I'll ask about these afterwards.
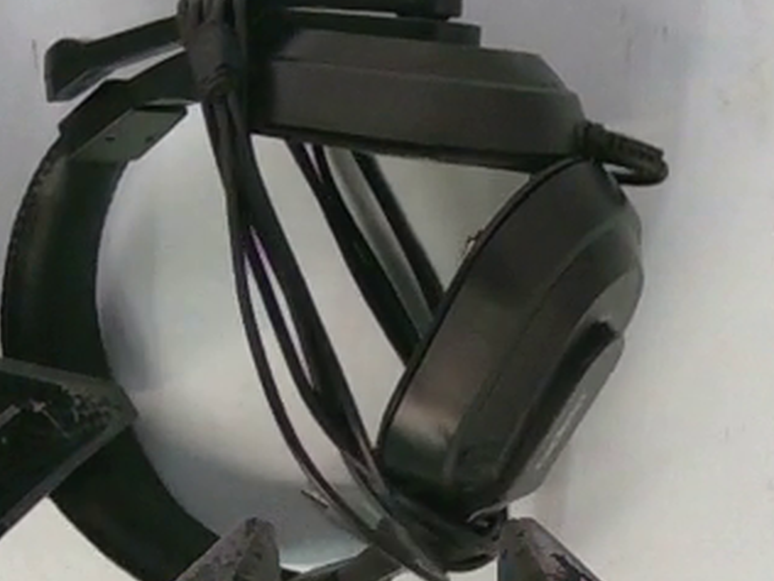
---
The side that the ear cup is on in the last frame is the right.
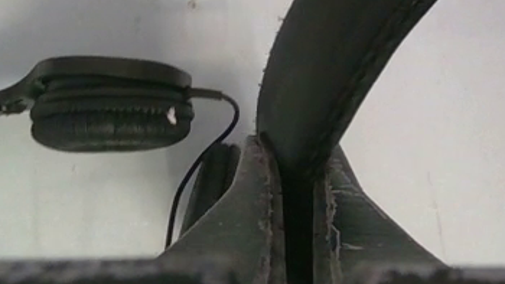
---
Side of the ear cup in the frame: left.
